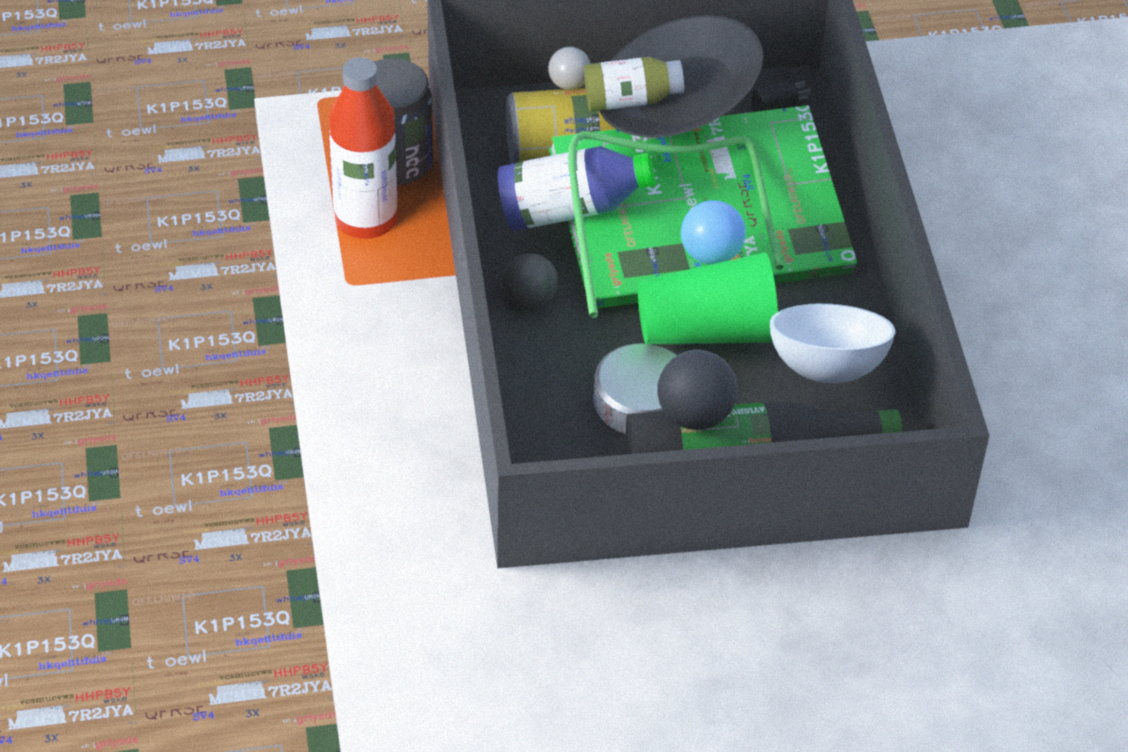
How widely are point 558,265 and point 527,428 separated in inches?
7.85

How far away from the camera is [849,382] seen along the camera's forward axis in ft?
7.456

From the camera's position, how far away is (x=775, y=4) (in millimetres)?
2488

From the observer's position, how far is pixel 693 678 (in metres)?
2.060

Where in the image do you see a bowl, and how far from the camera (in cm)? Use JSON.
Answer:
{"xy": [831, 341], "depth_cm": 224.0}

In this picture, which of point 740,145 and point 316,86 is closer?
point 740,145

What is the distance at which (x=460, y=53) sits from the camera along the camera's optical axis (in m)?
2.482

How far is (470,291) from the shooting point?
2185mm

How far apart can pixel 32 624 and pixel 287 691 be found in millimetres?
328

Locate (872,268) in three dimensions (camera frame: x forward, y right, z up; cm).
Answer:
(236.8, 28.4, 9.9)

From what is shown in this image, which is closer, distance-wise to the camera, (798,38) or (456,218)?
(456,218)

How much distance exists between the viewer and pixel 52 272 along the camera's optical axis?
3.505 meters

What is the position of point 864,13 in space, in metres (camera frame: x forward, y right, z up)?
(3.914, 0.457, 0.552)

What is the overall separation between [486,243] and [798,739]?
23.50 inches

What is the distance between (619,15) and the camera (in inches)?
97.35

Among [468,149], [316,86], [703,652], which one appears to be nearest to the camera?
[703,652]

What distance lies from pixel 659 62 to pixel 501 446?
47.7 centimetres

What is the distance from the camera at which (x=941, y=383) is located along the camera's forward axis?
2176mm
